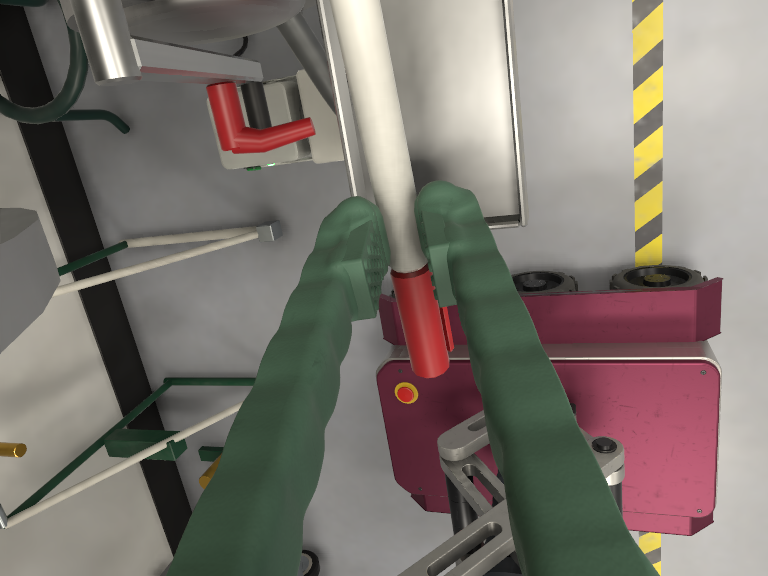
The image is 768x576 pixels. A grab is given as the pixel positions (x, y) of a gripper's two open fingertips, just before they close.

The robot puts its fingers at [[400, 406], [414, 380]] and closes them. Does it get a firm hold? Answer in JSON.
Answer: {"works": true}

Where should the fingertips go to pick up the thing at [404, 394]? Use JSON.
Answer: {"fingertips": [[393, 386], [419, 399]]}

